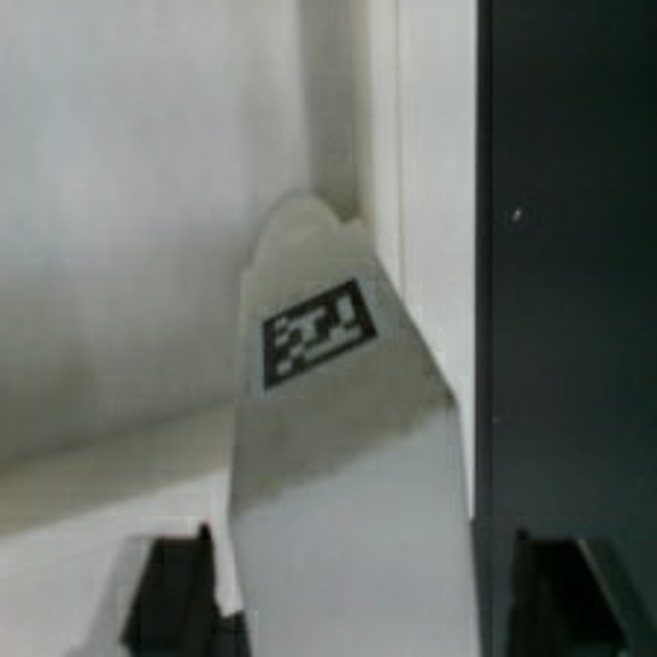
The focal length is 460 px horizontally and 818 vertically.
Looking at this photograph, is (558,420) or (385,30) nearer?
(385,30)

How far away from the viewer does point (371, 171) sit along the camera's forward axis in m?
0.125

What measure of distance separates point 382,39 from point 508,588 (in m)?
0.138

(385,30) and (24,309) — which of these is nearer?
(385,30)

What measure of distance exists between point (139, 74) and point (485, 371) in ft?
0.416

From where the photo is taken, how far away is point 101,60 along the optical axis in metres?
0.130

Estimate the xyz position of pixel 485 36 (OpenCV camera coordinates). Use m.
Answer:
(0.048, -0.051, 0.147)

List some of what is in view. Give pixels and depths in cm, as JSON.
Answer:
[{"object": "leg", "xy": [318, 353], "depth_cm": 8.3}]

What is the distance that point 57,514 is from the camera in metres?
0.126

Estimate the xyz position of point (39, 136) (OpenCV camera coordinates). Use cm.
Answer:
(-8.3, -3.0, 13.1)

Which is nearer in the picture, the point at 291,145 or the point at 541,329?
the point at 291,145

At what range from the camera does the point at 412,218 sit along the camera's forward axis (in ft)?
0.406

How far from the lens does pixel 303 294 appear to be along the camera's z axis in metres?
0.102

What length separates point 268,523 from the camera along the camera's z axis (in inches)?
2.45

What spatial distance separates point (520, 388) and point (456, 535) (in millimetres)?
118

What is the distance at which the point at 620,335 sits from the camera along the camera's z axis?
17.5 cm

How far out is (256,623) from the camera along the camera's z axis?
6.5cm

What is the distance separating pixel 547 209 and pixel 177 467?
0.130m
